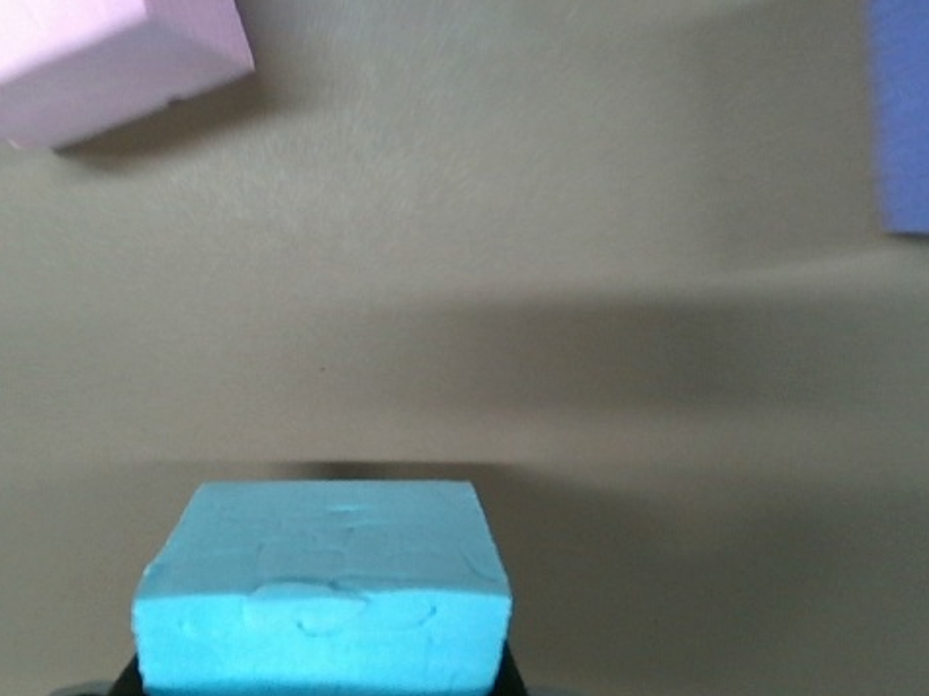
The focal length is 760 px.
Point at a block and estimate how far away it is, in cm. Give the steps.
Position in the image: (323, 620)
Endpoints: (139, 658), (499, 658)
Span in pixels = 499 - 139 = 360 px
Real span ≈ 5.9 cm
Depth = focal length * real span / span in pixels = 760 * 5.9 / 360 = 12.5 cm
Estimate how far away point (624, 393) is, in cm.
20.4
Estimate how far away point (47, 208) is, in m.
0.221
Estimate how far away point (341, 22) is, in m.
0.198
